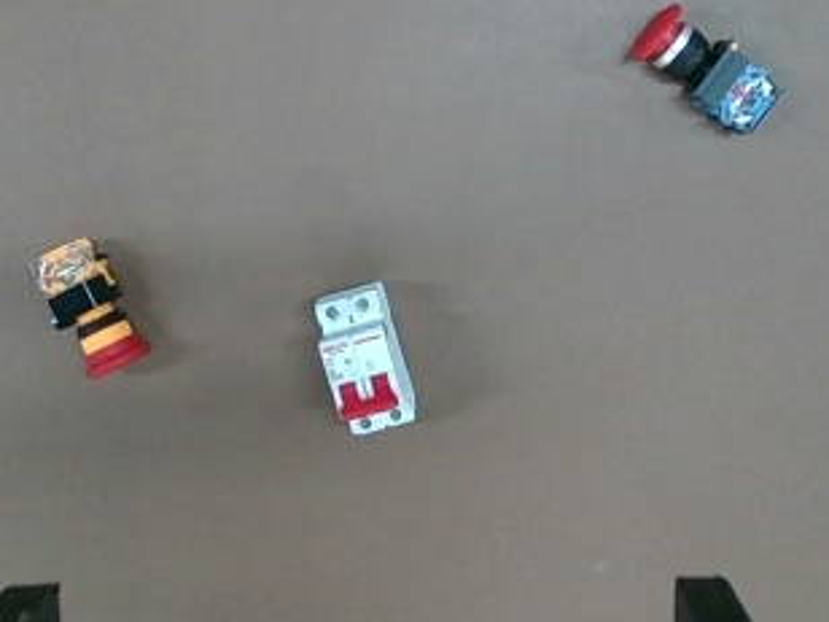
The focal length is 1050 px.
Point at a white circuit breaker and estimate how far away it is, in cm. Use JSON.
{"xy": [362, 348], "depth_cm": 55.0}
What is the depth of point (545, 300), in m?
0.609
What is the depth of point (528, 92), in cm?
59.6
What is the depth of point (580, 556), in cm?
62.4
